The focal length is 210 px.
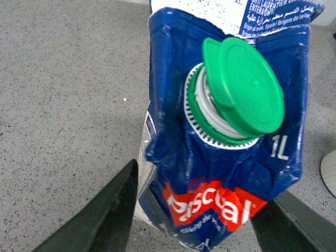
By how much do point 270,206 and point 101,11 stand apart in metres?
0.43

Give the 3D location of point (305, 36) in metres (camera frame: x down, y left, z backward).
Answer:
(-0.032, -0.048, -0.072)

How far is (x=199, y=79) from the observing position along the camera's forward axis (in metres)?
0.06

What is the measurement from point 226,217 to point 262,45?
6.3 cm

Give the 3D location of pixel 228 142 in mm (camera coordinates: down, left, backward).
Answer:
(4, -19, -64)

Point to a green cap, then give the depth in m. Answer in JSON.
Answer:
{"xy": [242, 91], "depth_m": 0.060}

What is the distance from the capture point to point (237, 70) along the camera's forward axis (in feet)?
0.20

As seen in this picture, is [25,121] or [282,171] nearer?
[282,171]

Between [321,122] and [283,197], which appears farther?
[321,122]

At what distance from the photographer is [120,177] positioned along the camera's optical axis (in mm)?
84

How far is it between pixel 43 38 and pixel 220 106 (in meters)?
0.37

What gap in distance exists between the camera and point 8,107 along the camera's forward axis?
10.26 inches

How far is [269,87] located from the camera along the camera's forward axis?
64 millimetres

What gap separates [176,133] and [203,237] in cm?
4.2

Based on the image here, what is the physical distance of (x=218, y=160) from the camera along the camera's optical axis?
67 mm

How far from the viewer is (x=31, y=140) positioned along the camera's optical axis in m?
0.24

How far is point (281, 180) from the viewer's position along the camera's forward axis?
0.213ft

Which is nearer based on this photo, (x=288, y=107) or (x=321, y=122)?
(x=288, y=107)
